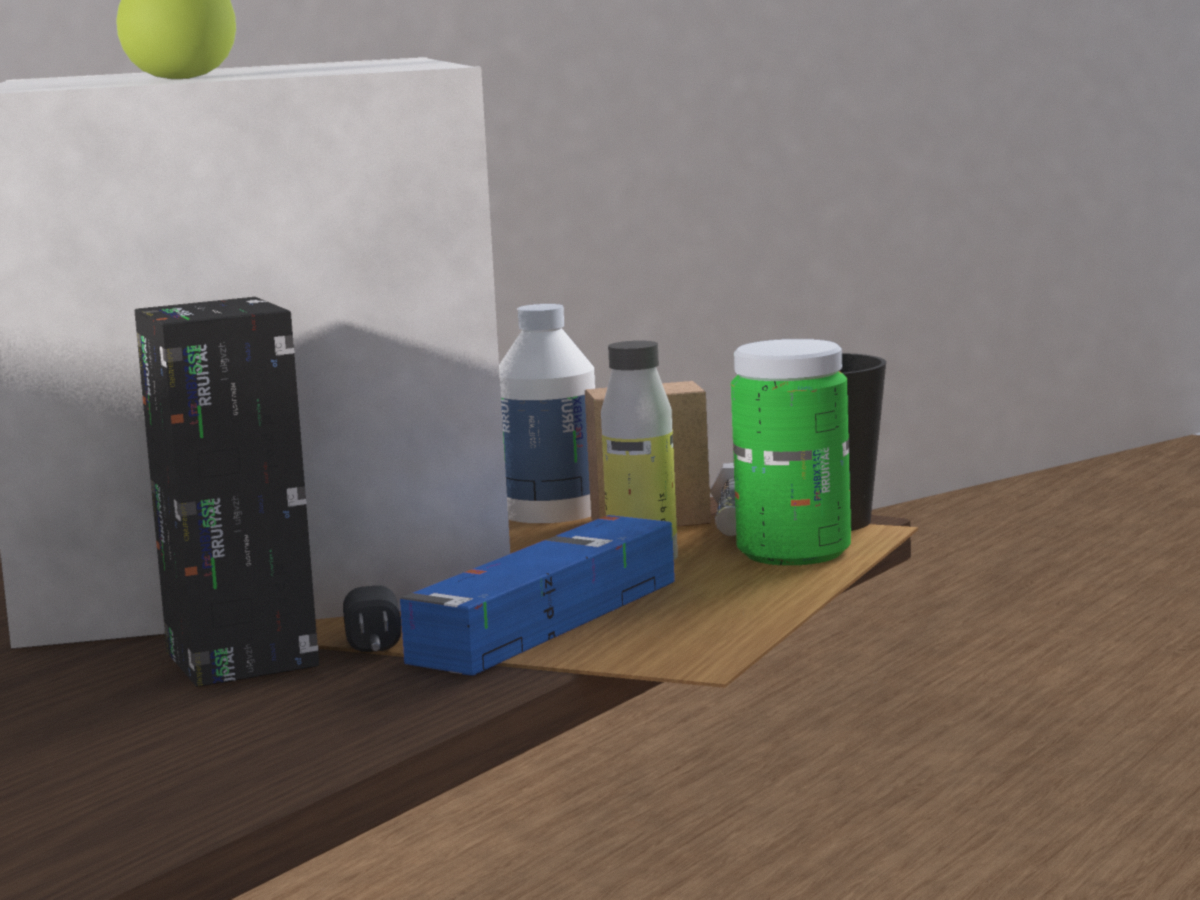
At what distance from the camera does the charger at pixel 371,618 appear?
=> 1139 millimeters
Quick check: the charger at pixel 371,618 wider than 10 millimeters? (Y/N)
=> Y
